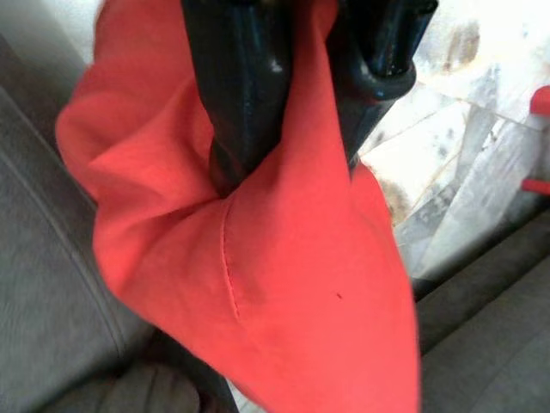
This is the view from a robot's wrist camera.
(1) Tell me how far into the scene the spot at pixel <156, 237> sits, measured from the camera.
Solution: 3.9 in
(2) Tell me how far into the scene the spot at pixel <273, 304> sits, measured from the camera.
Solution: 2.6 in
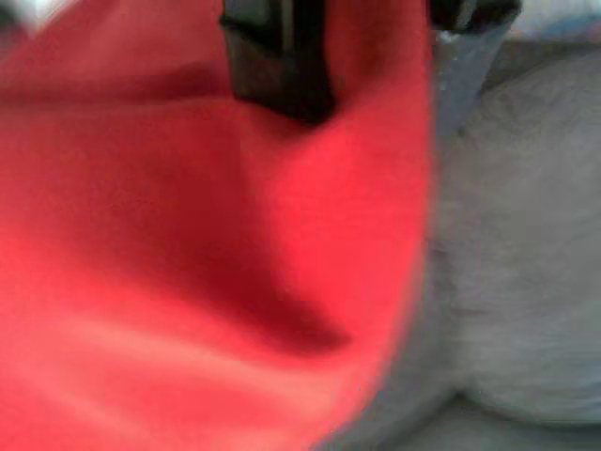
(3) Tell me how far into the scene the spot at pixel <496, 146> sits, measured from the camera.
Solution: 11.8 in
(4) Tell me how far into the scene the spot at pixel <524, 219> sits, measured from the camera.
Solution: 12.6 in
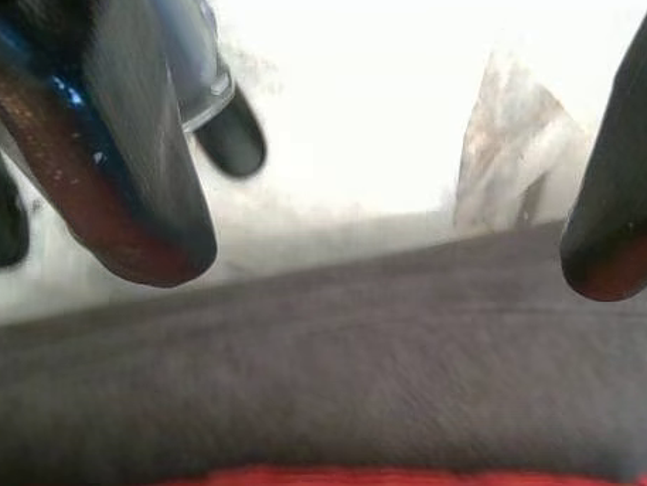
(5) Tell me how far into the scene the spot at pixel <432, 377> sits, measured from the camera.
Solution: 10.7 in
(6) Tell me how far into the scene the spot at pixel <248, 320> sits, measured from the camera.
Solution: 11.9 in
